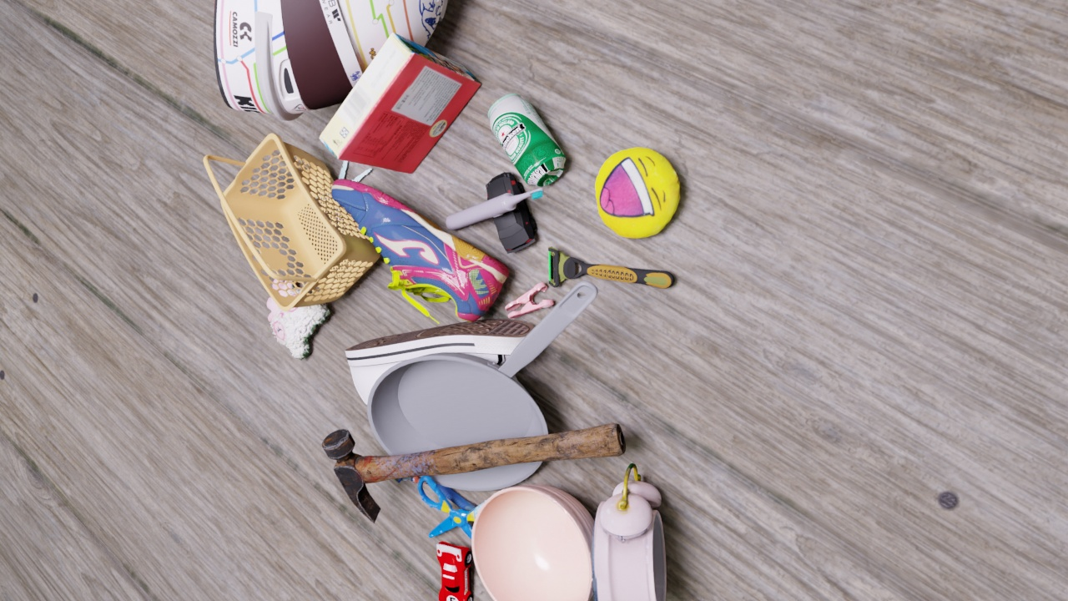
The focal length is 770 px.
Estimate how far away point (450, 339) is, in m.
0.83
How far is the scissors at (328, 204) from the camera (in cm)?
98.9
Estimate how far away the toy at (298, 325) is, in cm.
101.1
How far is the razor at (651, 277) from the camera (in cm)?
81.9
